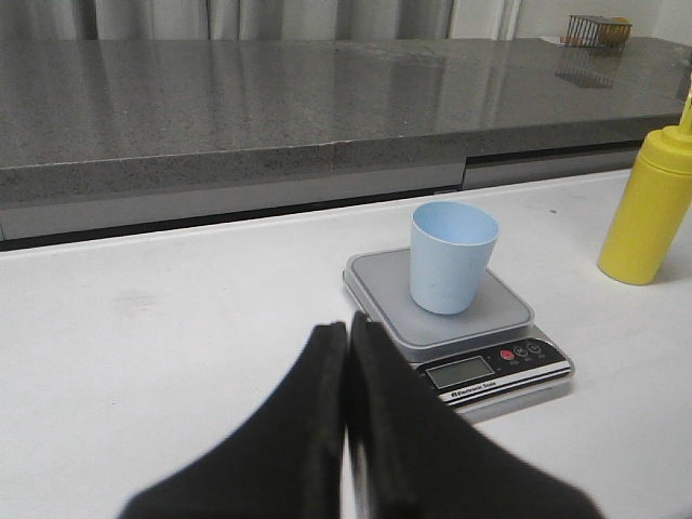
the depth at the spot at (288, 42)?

114 cm.

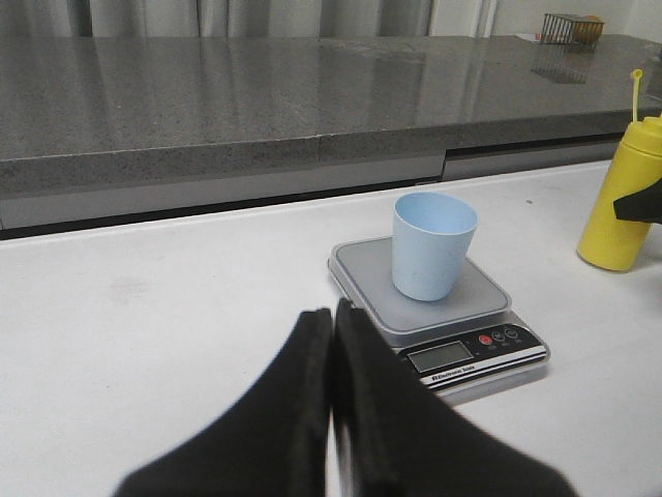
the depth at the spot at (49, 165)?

54 cm.

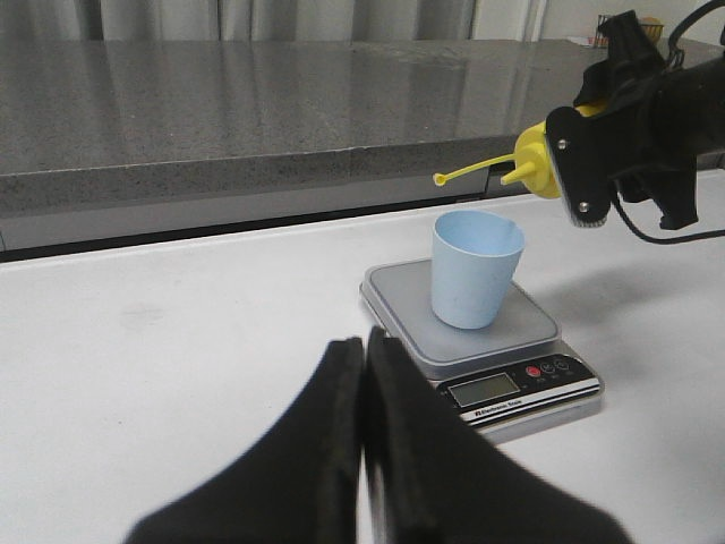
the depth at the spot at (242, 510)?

6 cm.

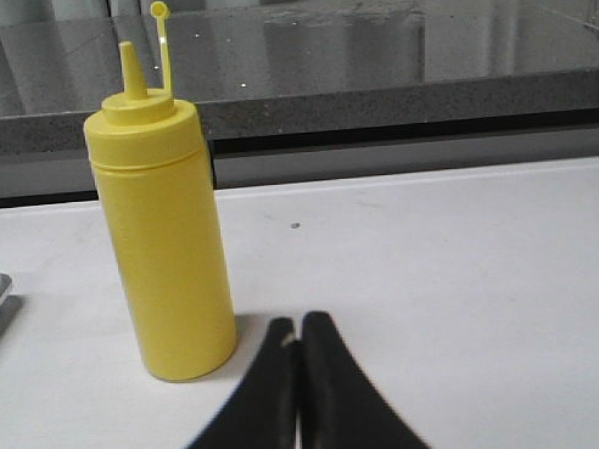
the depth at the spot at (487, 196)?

55 cm.

